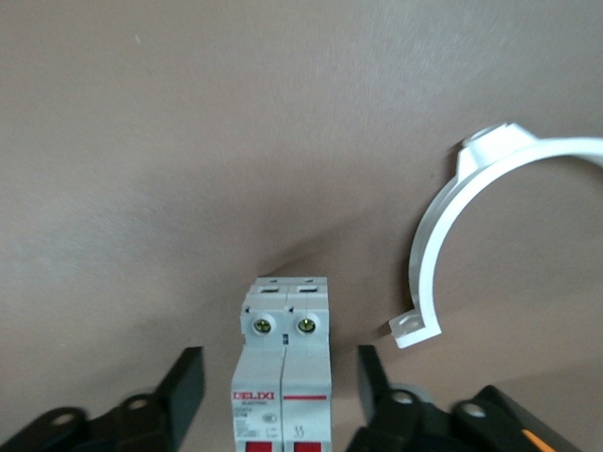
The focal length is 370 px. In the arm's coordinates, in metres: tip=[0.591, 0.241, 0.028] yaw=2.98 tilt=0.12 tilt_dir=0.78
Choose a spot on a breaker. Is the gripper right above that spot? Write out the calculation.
Breaker: at (284, 378)
Going straight down, the gripper lands at: (279, 360)
Gap right in the picture: about 0.006 m
Gap up in the picture: about 0.014 m, ignoring height (the point only appears below the landing spot because of the viewpoint)
Picture right, in the arm's axes = (cos(yaw), sin(yaw)) = (cos(2.98), sin(2.98)) = (-0.987, 0.161)
Picture up, in the arm's axes = (-sin(yaw), cos(yaw)) = (-0.161, -0.987)
Move = gap right * picture right + gap up * picture up = 0.006 * (-0.987, 0.161) + 0.014 * (-0.161, -0.987) = (-0.008, -0.013) m
Goal = tip + move = (0.591, 0.241) + (-0.008, -0.013) = (0.583, 0.228) m
Length of the move = sqrt((-0.008)^2 + (-0.013)^2) = 0.015 m
Lined up (within 0.02 m)? 0.015 < 0.02, so yes
